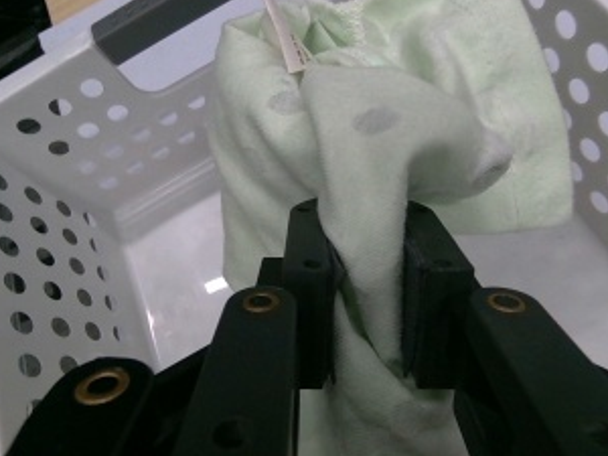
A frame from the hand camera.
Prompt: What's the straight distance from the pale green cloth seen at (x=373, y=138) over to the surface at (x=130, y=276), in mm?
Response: Somewhere around 169 mm.

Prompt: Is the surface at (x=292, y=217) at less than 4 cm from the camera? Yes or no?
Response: no

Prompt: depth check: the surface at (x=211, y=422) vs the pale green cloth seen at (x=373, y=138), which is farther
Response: The pale green cloth seen at (x=373, y=138).

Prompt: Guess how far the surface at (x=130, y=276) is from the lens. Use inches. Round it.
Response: About 9 in from the camera.

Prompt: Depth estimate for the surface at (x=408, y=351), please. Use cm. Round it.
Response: I'd say 9 cm.

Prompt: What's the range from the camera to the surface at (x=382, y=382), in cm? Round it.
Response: Close to 8 cm.

